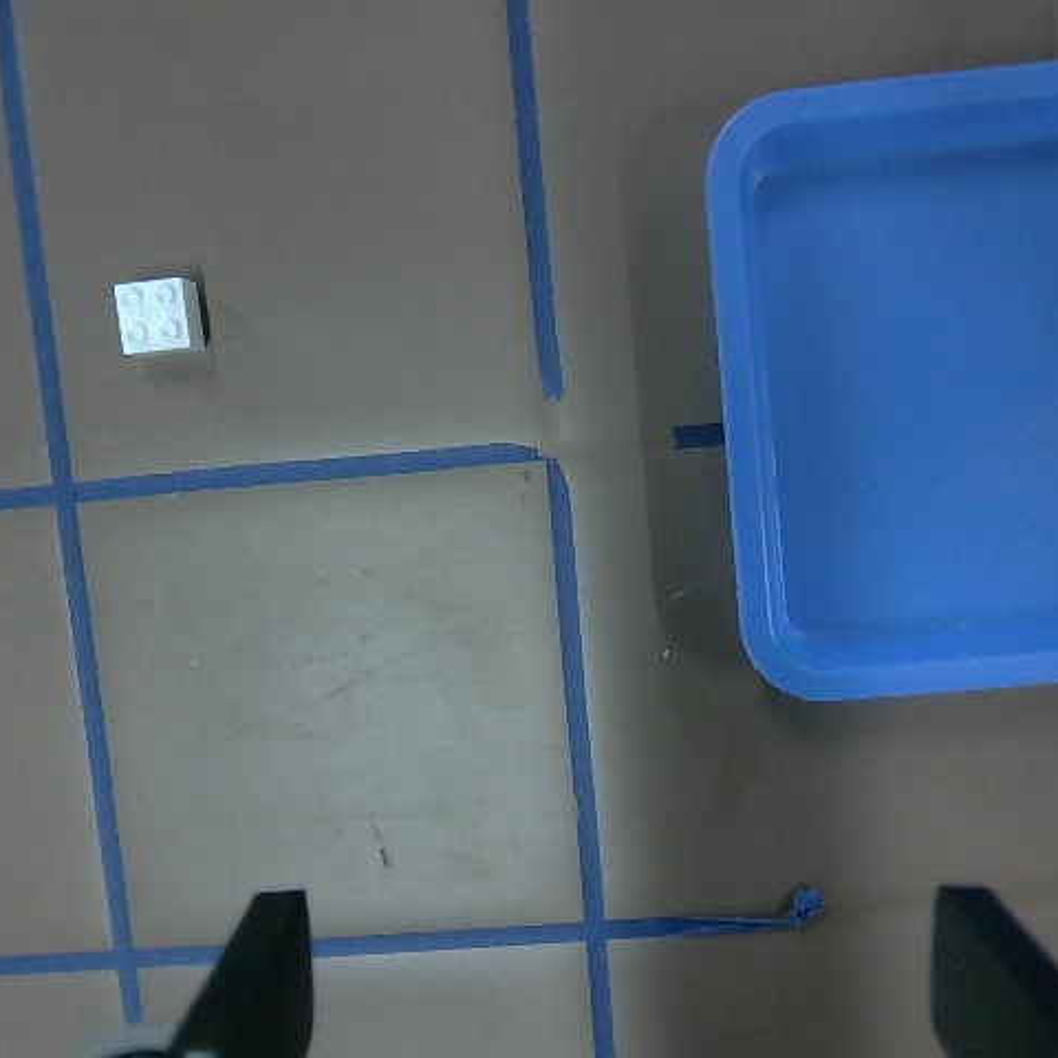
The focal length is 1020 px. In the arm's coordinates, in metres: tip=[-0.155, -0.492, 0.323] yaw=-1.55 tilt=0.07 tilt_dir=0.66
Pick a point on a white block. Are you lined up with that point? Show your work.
White block: at (157, 309)
Spot straight below the gripper: (607, 611)
Gap right in the image ≈ -0.204 m
Gap up in the image ≈ 0.145 m
Image right, in the arm's axes = (cos(yaw), sin(yaw)) = (cos(-1.55), sin(-1.55)) = (0.021, -1.000)
Image up, in the arm's axes = (-sin(yaw), cos(yaw)) = (1.000, 0.021)
Move = gap right × image right + gap up × image up = -0.204 × (0.021, -1.000) + 0.145 × (1.000, 0.021) = (0.141, 0.207) m
New position = tip + move = (-0.155, -0.492) + (0.141, 0.207) = (-0.014, -0.285) m
Distance to move = √(0.141² + 0.207²) = 0.250 m
Lined up (within 0.02 m)? 0.250 ≥ 0.02, so no
